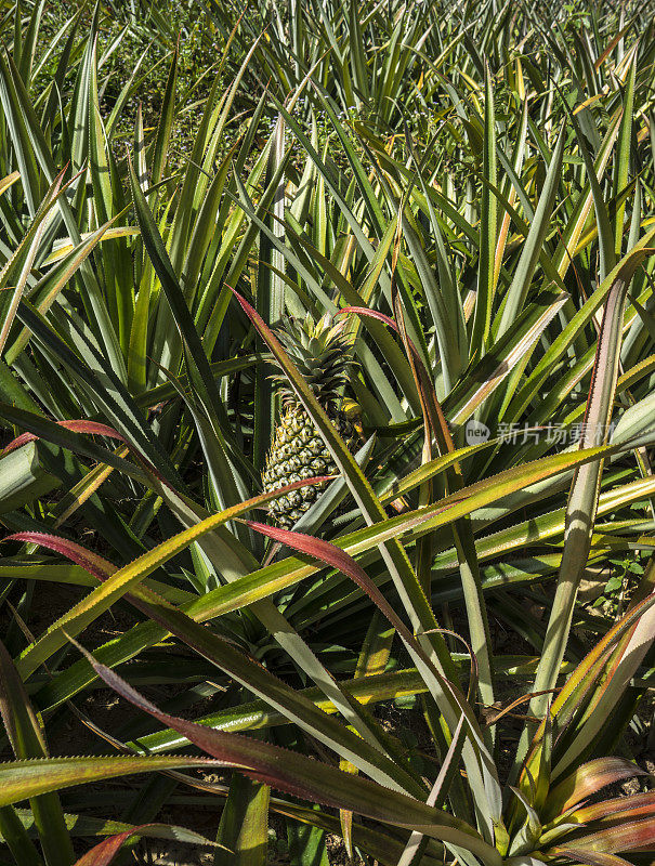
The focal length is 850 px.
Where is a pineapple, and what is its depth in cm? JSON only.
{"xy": [295, 420], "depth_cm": 118.2}
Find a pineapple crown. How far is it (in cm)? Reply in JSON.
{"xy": [316, 357], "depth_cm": 115.9}
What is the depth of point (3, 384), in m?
1.18
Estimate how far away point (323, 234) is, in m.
1.73
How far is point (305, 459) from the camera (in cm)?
117.1
